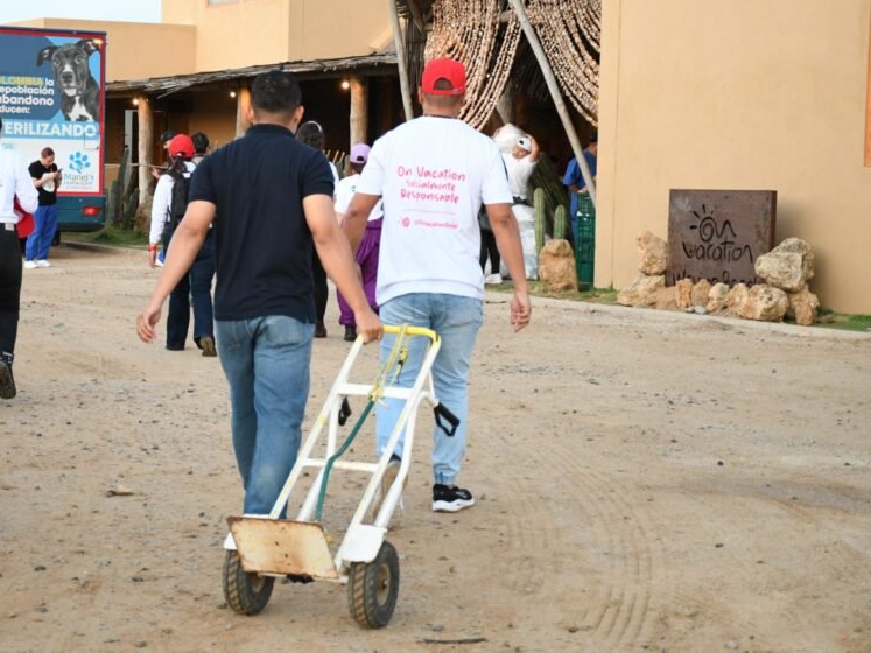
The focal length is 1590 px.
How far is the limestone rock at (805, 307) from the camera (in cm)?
1353.9
